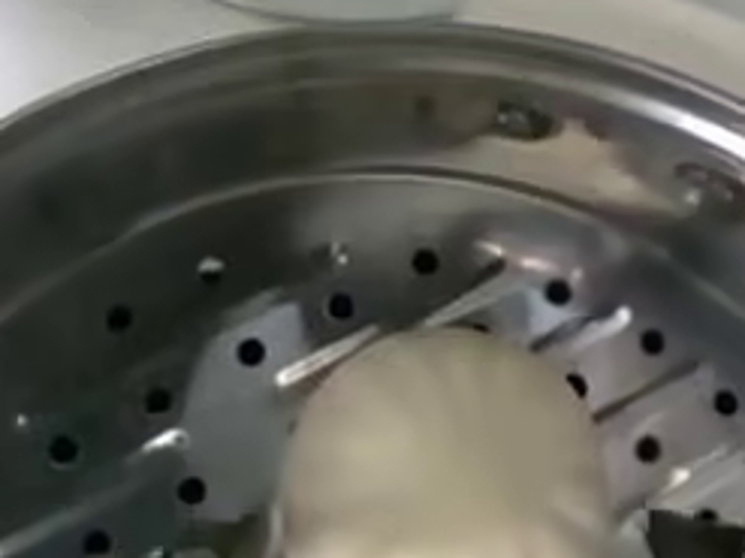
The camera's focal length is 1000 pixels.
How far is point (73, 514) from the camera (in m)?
0.234
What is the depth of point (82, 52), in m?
0.411
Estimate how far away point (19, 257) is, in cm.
21.3
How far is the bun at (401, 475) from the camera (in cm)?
24.3
